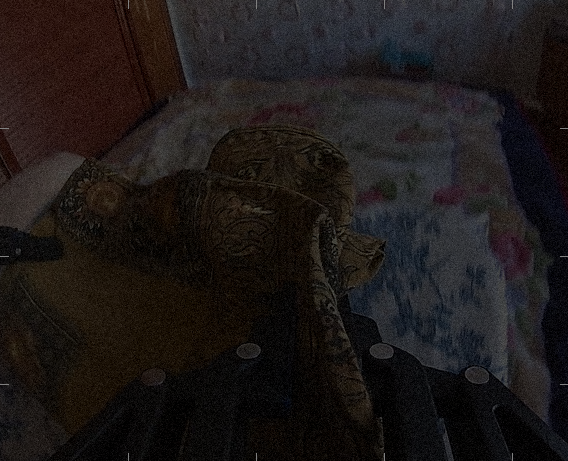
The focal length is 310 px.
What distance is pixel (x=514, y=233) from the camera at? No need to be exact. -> 51 centimeters
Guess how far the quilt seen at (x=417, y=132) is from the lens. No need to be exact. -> 80 centimeters
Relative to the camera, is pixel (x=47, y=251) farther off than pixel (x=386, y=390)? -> yes
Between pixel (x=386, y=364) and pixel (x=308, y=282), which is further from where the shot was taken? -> pixel (x=308, y=282)
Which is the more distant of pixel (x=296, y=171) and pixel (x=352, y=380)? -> pixel (x=296, y=171)
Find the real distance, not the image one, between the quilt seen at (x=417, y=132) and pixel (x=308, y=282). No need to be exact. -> 85 centimeters
